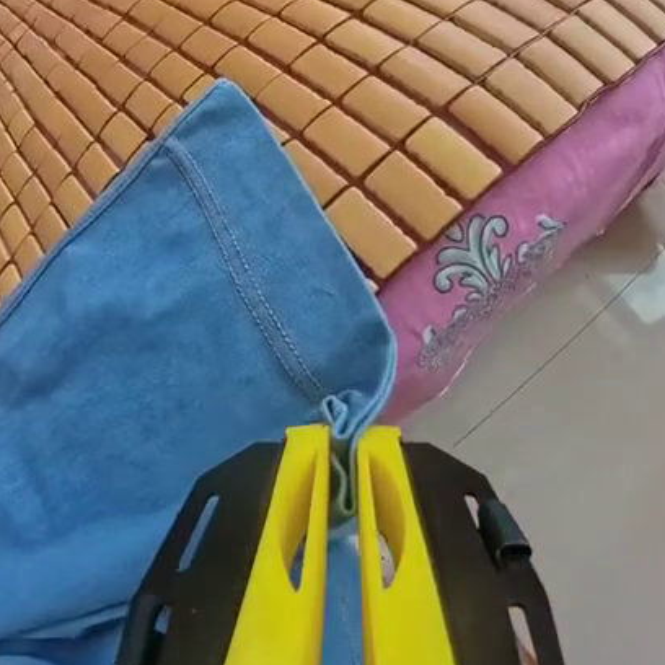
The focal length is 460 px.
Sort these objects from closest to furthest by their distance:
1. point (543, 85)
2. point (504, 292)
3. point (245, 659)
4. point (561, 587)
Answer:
point (245, 659), point (543, 85), point (504, 292), point (561, 587)

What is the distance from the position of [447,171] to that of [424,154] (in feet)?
0.041

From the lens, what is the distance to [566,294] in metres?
0.639

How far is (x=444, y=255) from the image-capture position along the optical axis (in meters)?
0.199

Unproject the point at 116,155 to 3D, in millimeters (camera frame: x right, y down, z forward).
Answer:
(-123, -107, 245)

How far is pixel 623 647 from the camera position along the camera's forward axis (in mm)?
509

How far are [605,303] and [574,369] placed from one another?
0.112 m

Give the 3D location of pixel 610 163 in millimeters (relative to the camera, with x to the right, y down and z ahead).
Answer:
(138, -91, 203)

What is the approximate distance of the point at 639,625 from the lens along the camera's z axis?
510 millimetres

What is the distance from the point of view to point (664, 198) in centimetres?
62.3

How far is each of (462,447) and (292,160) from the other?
53.9cm

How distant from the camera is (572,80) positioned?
0.175m

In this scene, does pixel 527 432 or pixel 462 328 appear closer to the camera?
pixel 462 328

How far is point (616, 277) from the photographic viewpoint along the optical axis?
2.044ft

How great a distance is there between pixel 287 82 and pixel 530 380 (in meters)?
0.553

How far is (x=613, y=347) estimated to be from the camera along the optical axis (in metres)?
0.606

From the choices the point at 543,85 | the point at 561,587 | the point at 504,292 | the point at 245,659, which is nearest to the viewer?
the point at 245,659

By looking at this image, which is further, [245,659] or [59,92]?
[59,92]

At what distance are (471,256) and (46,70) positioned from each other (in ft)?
1.145

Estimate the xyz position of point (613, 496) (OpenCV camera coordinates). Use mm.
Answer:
(415, 223, 565)

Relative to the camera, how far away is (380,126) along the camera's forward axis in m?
0.193

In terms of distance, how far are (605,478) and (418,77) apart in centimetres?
61.3

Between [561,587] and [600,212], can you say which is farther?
[561,587]
